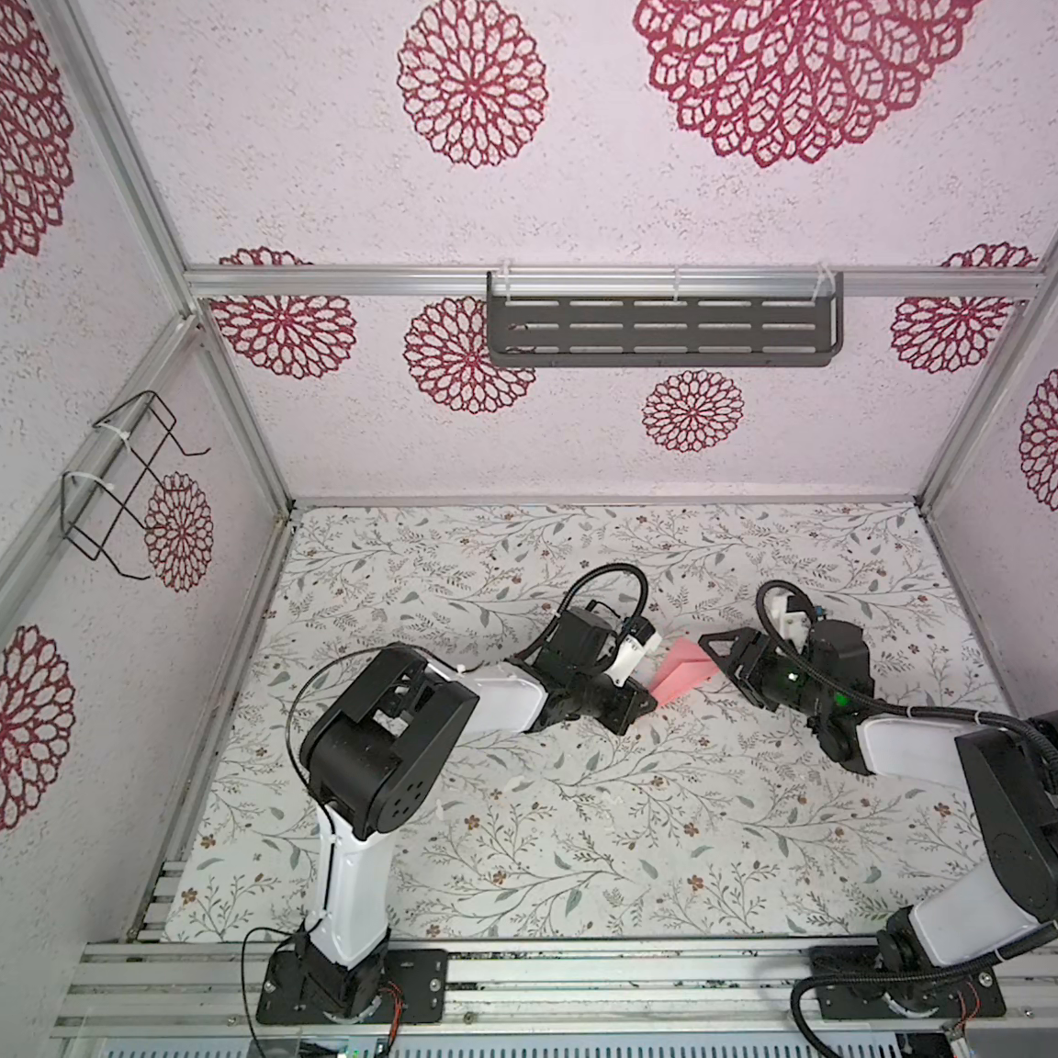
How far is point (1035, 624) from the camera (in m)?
1.01
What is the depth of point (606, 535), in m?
1.19
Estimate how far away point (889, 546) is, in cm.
117.9
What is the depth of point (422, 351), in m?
1.05
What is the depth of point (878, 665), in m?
1.03
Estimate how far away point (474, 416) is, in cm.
114.4
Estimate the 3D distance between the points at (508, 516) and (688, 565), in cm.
32.9
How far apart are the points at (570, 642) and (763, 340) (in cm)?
51.2
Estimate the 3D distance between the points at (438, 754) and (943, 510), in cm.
109.4
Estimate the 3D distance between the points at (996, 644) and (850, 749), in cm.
55.8
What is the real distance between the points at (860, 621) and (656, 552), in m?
0.34
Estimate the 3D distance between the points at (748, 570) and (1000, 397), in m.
0.47
